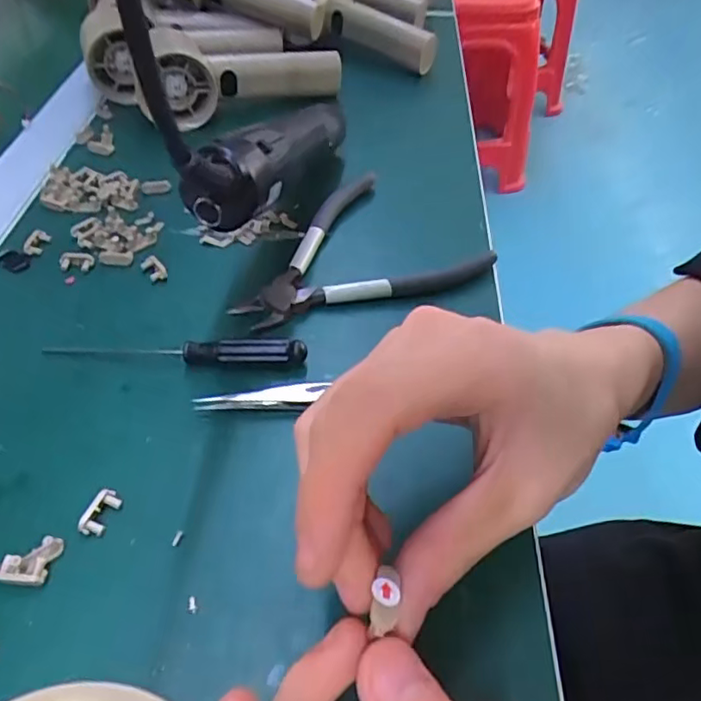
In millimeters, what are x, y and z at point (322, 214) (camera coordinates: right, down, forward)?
(-18, -85, 362)

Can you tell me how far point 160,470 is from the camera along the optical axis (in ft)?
0.841

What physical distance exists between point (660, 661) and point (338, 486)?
0.974 ft

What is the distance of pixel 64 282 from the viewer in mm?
328

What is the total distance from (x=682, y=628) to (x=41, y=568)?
33.8cm

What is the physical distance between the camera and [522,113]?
1.695 metres

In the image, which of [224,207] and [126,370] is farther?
[126,370]

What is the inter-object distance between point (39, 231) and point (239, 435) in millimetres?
193

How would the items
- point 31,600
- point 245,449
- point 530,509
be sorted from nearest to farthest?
point 530,509
point 31,600
point 245,449

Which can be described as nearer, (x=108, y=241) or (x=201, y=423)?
(x=201, y=423)

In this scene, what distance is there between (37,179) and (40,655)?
0.302 metres

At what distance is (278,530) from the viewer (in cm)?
24.1

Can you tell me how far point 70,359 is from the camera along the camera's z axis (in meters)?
0.295

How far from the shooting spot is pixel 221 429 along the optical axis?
270mm

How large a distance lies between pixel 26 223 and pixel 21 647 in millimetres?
251

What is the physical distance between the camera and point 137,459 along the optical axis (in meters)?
0.260

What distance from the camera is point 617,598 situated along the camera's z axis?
355 mm

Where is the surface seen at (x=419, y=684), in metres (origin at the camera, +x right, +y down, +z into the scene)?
(0.017, 0.083, 0.144)

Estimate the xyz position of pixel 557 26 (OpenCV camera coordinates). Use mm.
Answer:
(656, -1026, 1833)

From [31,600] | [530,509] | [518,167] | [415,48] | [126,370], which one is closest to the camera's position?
[530,509]

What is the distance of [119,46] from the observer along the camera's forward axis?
43.0 cm

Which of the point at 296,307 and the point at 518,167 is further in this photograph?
the point at 518,167

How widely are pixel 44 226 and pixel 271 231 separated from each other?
13.8cm
